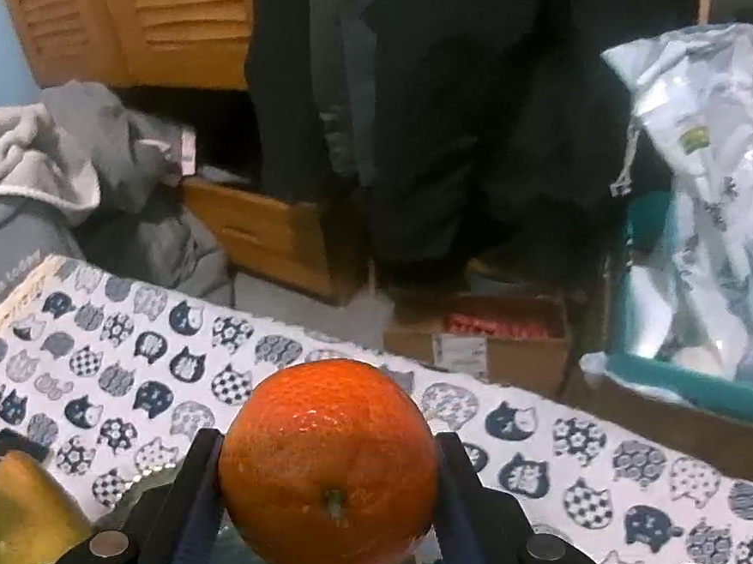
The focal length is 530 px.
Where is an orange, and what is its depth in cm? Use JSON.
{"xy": [326, 461], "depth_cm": 9.1}
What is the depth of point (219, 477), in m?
0.105
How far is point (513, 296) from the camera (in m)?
0.784
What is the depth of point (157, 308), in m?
0.508
